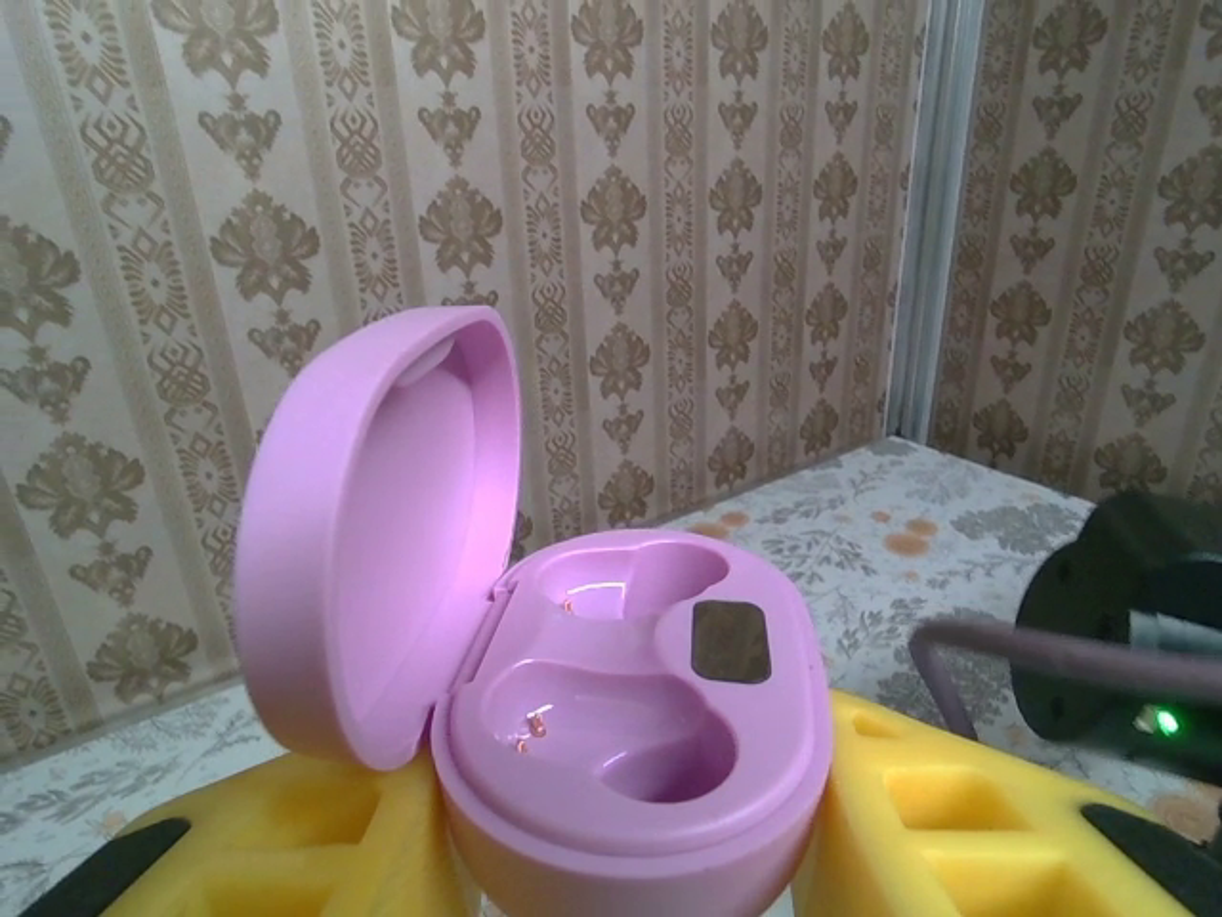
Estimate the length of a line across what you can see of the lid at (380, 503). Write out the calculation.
True size: about 4.2 cm
Endpoints: (330, 758), (420, 308)
Size in pixels = sqrt((420 - 330)^2 + (758 - 308)^2) = 459 px
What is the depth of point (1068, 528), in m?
0.69
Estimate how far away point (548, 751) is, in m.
0.07
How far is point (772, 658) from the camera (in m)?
0.08
